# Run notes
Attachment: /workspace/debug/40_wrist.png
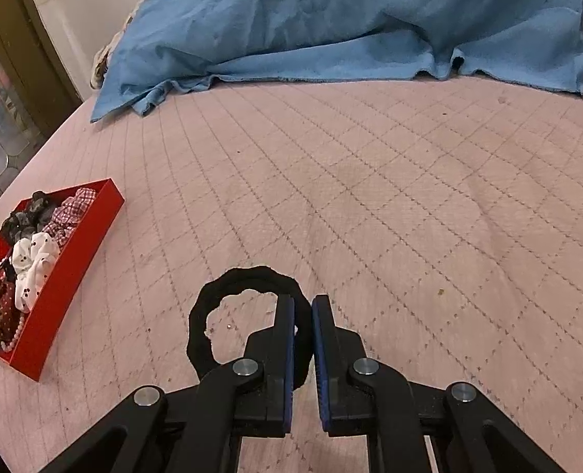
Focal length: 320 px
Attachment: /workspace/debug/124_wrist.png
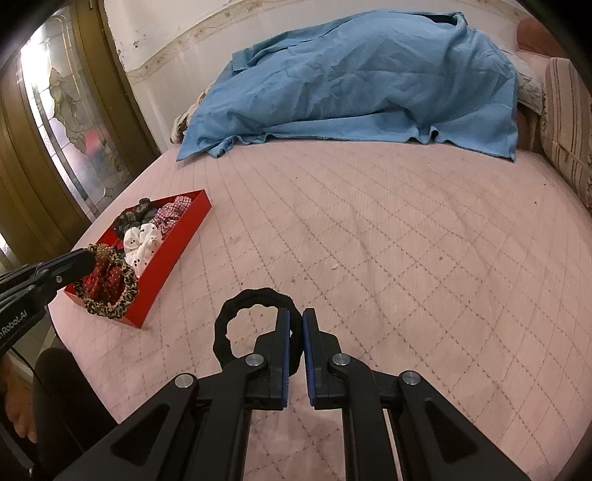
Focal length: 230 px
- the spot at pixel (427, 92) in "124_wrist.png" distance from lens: 33.8 cm
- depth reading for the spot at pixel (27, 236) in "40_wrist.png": 29.3 cm
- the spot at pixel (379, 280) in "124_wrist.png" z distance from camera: 19.9 cm
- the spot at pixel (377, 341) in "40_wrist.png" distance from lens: 17.7 cm
